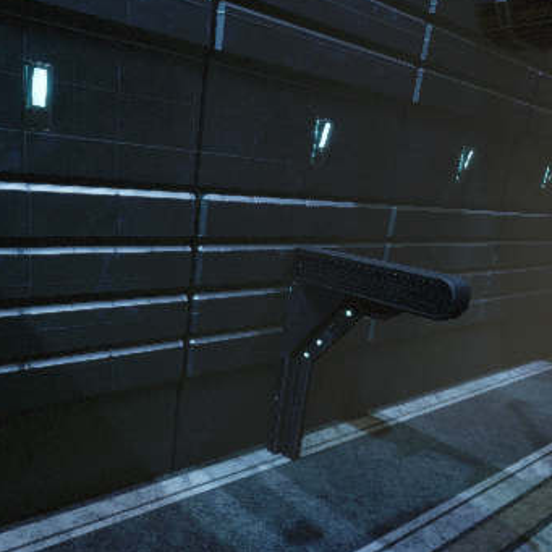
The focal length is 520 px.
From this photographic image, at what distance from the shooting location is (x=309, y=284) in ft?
37.0

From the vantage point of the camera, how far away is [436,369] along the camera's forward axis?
706 inches

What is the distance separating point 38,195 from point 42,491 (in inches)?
209

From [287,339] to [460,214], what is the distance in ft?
23.9

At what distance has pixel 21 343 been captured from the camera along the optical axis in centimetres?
760

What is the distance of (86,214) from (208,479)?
6209mm

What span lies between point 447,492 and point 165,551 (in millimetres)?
6606

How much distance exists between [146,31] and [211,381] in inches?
263

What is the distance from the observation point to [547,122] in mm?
18566

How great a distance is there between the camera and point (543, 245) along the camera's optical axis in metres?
20.8

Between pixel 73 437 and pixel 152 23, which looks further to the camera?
pixel 73 437

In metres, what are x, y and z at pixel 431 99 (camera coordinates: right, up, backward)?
(3.60, 4.19, -13.89)

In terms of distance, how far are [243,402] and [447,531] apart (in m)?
4.79

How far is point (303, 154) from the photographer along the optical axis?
37.7 feet

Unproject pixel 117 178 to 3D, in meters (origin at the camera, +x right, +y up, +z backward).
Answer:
(-2.68, 1.60, -8.51)

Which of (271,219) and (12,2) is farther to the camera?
(271,219)

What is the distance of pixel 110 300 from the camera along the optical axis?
8.73 metres

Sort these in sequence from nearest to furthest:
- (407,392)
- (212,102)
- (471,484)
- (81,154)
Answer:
(81,154) → (212,102) → (471,484) → (407,392)

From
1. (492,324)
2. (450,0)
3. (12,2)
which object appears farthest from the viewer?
(492,324)

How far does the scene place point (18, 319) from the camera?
295 inches

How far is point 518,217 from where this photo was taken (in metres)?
18.8

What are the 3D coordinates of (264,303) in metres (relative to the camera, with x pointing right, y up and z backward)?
(-0.32, -0.63, -11.30)

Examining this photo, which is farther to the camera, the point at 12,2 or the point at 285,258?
the point at 285,258
